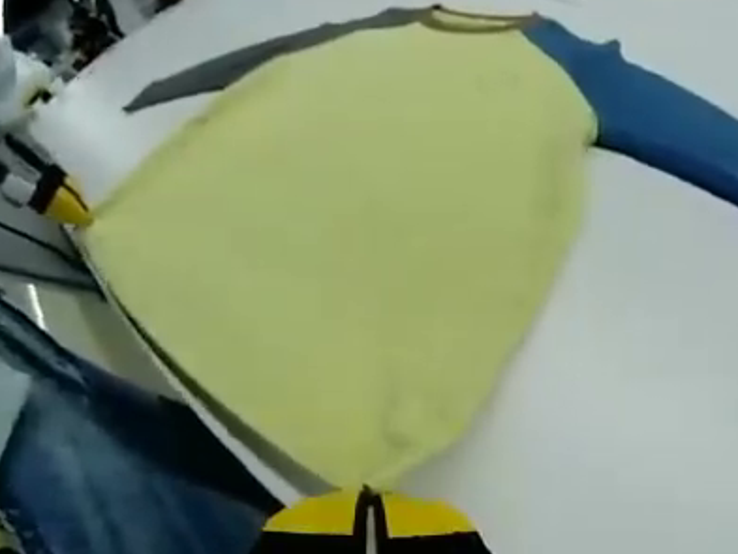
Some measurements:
Input: How long would a straight line from the surface at (487, 273) to the surface at (678, 186) be? [millimetres]
Output: 139
Input: the depth at the surface at (273, 121)? [millimetres]
Output: 312
Input: What is the distance between the camera and the surface at (487, 273)? [millimetres]
Output: 179
Input: I want the one farther from the camera, the surface at (384, 472) or the surface at (196, 74).
Output: surface at (196, 74)
Input: What's the depth of the surface at (323, 235) in this frame? [millimetres]
Output: 218
Input: how far away is the surface at (678, 186) from the camera in this shot
[millimetres]
Output: 179
